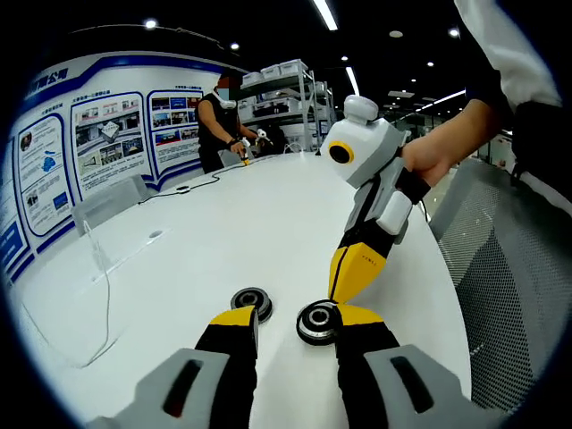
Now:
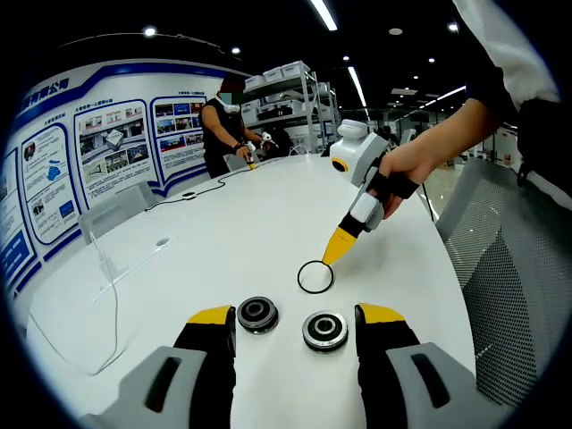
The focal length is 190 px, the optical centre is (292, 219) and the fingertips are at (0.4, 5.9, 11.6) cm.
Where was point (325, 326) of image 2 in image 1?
[320, 317]
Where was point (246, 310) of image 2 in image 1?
[239, 300]
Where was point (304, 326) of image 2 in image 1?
[298, 317]
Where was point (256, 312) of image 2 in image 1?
[249, 302]
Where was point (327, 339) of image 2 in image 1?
[322, 330]
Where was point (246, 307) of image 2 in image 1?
[240, 297]
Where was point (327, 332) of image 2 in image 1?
[322, 323]
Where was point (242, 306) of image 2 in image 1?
[236, 296]
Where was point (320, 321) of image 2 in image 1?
[314, 312]
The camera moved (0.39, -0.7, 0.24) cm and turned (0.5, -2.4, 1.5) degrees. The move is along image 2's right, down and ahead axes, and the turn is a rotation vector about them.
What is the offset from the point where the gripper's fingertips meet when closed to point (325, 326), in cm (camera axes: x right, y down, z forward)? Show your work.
Same point in image 1: (320, 317)
Lens distortion: too large to triangulate
Estimated depth ≈ 15.1 cm
Right of the camera ≈ 3.0 cm
Down from the camera ≈ 9.7 cm
Offset = (right, down, depth) - fingertips = (3.0, 9.7, 15.1) - (0.4, 5.9, 11.6) = (2.6, 3.8, 3.5) cm
Between the fingers? no
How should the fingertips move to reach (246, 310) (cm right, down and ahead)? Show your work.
Same point in image 1: (239, 300)
Lens distortion: small
Corrected for the turn = (239, 300) rotated by (-0.5, 2.4, -1.5) degrees = (249, 302)
Parallax in y = 302 - 310 = -8 px, too small to triangulate
Estimated depth ≈ 17.8 cm
Right of the camera ≈ -4.8 cm
Down from the camera ≈ 9.5 cm
Offset = (right, down, depth) - fingertips = (-4.8, 9.5, 17.8) - (0.4, 5.9, 11.6) = (-5.2, 3.6, 6.2) cm
Between the fingers? no
